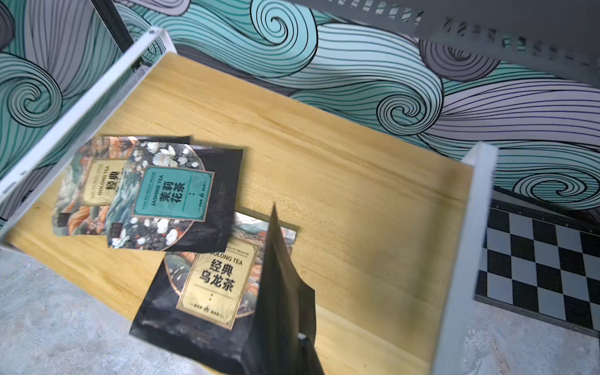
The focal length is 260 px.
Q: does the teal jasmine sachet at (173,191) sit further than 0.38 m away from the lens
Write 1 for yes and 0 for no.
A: 0
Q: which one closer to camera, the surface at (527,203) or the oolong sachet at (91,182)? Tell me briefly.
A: The oolong sachet at (91,182) sits closer.
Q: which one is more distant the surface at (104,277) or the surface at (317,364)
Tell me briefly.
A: It's the surface at (104,277).
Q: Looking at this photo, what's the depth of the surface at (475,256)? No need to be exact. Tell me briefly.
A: I'd estimate 0.16 m.
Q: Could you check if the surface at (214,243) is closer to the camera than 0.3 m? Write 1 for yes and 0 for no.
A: 1
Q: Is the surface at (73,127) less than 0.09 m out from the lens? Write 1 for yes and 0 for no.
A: 0
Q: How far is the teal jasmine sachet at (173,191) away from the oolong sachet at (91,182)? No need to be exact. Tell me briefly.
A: Close to 0.06 m.
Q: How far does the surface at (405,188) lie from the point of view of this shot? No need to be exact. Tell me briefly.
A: Maybe 0.20 m.
